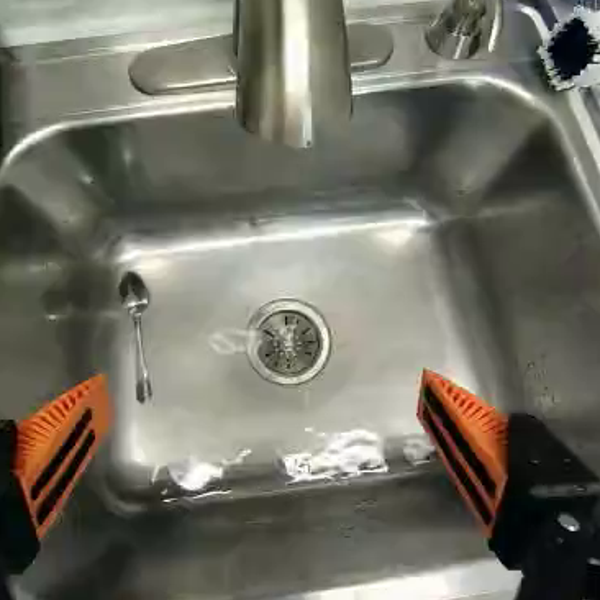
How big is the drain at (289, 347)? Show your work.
Physical size ≈ 11.2 cm
Edges: (289, 300), (289, 384)
Apparent size = 384 − 300 = 84 px
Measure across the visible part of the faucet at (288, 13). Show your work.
Physical size ≈ 4.4 cm
Edges: (235, 16), (343, 11)
Apparent size = √((343 − 235)² + (16 − 11)²) = 108 px
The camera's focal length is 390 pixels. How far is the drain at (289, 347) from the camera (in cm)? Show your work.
Distance from the camera = focal length × physical size ÷ apparent size = 390 × 11.2 ÷ 84 = 52.0 cm
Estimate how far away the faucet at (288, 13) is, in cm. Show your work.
Distance from the camera = focal length × physical size ÷ apparent size = 390 × 4.4 ÷ 108 = 15.9 cm
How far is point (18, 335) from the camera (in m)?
0.354
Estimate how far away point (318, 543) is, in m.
0.341
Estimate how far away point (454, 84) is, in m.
0.396
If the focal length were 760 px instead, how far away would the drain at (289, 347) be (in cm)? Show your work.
Distance from the camera = focal length × physical size ÷ apparent size = 760 × 11.2 ÷ 84 = 101.3 cm
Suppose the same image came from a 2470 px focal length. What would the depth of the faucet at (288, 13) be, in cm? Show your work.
Distance from the camera = focal length × physical size ÷ apparent size = 2470 × 4.4 ÷ 108 = 100.6 cm
